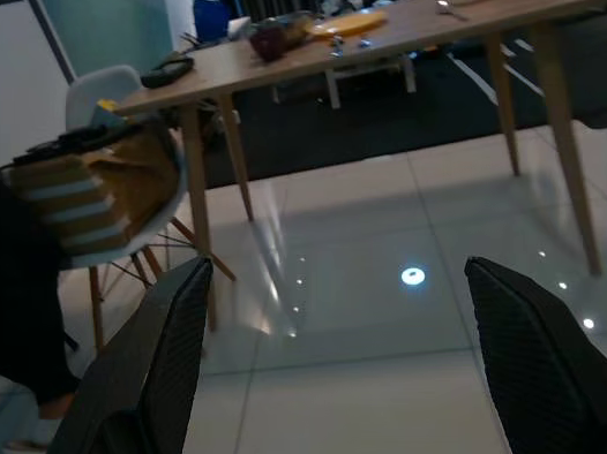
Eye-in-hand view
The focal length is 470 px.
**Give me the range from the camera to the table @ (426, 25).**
about 98.1 cm

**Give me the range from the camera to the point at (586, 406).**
about 7.0 cm

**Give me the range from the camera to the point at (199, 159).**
about 116.8 cm

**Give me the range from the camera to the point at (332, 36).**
about 110.7 cm

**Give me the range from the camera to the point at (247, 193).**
about 172.6 cm

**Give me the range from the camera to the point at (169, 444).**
about 7.6 cm

